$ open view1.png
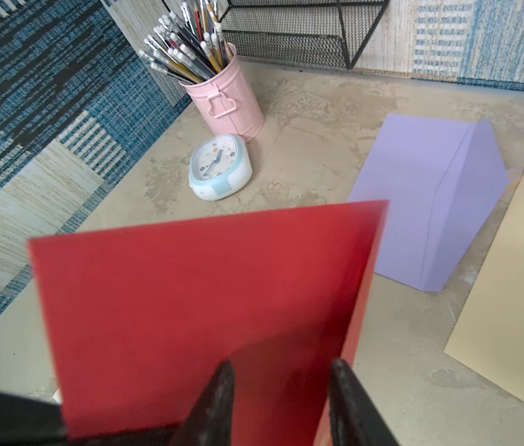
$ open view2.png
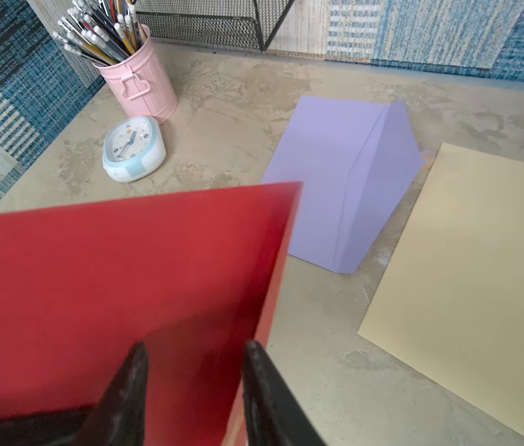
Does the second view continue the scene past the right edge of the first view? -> yes
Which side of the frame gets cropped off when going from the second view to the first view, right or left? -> right
